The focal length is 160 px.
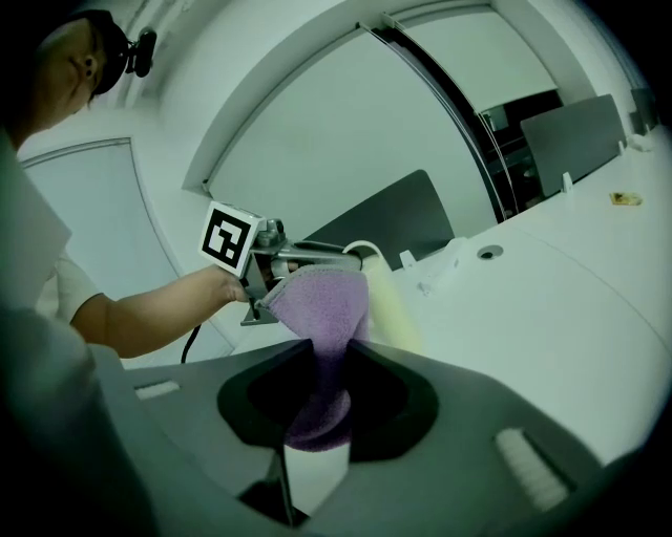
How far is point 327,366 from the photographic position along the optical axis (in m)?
0.099

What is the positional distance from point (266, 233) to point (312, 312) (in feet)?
0.456

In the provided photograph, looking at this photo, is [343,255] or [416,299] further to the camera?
[416,299]

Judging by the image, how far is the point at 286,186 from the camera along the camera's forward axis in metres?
0.703

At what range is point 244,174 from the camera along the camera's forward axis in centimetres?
74.5

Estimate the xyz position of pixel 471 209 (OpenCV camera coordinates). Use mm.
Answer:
(547, -223, 493)

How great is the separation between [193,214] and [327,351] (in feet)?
3.944

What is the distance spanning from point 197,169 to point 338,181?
0.916 meters

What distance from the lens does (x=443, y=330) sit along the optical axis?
0.234 m

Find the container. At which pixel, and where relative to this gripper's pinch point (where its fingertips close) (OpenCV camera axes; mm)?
(382, 299), offset (68, -10, 85)

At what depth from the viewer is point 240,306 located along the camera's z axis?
87.4cm

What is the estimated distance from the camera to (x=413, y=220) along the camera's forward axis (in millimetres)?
424

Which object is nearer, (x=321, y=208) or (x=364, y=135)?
(x=364, y=135)

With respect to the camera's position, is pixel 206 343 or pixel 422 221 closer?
pixel 422 221

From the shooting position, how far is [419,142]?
46.5 centimetres

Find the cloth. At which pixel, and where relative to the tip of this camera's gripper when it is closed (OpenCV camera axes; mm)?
(320, 315), offset (-1, -21, -9)

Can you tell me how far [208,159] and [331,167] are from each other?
0.804m

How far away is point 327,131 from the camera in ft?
1.791

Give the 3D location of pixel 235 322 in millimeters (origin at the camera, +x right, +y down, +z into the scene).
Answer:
(-573, 335, 812)
